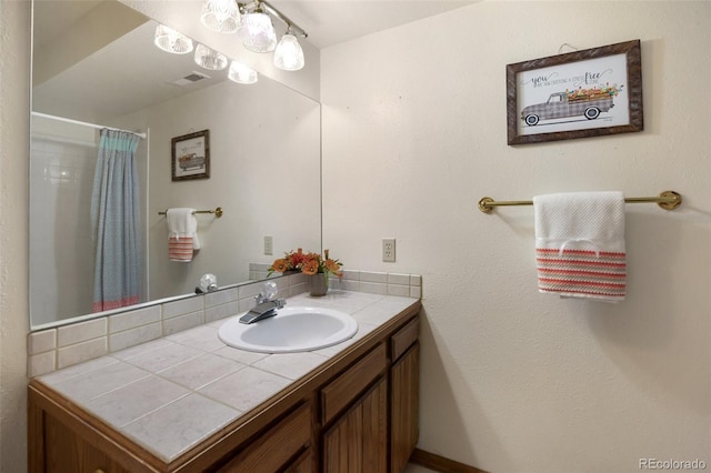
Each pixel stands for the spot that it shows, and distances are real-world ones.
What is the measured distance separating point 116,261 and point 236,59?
93cm

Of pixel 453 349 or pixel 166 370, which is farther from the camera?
pixel 453 349

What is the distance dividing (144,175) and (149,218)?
14 cm

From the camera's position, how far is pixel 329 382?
3.02ft

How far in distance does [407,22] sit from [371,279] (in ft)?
4.16

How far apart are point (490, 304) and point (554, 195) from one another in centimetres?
52

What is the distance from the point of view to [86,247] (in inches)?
37.7

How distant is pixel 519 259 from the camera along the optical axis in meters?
1.37

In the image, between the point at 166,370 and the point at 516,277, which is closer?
the point at 166,370

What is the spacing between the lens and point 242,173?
1.52 metres

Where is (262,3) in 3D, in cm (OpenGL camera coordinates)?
(-36, 91, -129)

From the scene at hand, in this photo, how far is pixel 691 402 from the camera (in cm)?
114

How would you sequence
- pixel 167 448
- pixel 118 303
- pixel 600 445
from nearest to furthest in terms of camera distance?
pixel 167 448
pixel 118 303
pixel 600 445

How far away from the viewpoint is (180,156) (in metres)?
1.22

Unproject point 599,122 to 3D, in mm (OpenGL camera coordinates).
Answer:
(913, 426, -1227)

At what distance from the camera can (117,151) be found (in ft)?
3.38

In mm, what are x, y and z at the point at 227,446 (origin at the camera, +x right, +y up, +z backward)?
(-239, -392, -609)

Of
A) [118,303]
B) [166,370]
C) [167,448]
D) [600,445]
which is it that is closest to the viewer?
[167,448]

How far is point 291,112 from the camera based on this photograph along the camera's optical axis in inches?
68.4

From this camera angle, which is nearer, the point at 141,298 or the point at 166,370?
the point at 166,370

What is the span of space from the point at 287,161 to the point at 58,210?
1.02 metres

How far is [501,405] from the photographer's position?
55.9 inches

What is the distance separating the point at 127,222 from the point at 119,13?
641 mm
